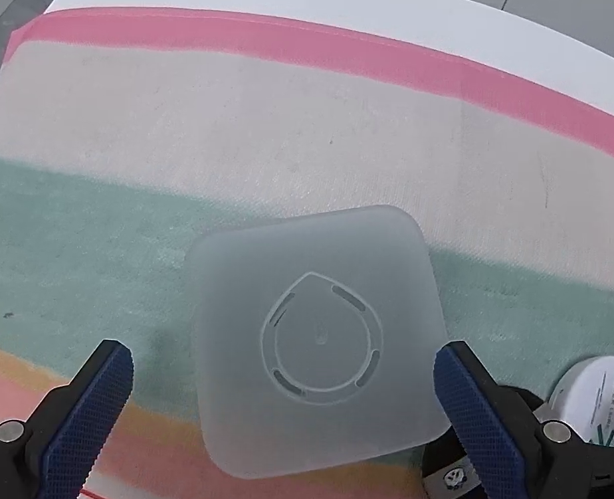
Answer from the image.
Taking the point at (70, 464) as the closer one, how much farther is the point at (588, 430) in cm? Round it. Answer in a sentence.
The front-to-back separation from the point at (70, 464) back to the point at (588, 430) is 5 centimetres.
What's the z-distance of the frosted square lid at pixel (318, 341) from the camera in cm? Round it. Answer in a sentence.
The frosted square lid at pixel (318, 341) sits 12 centimetres from the camera.
From the camera, how far is the point at (96, 274) in cm? Round it. Answer in a sentence.
The point at (96, 274) lies at roughly 15 centimetres from the camera.
What distance is the point at (420, 223) from the camera at in cm? Round it. Answer in a sentence.
The range from the camera to the point at (420, 223) is 16 centimetres.
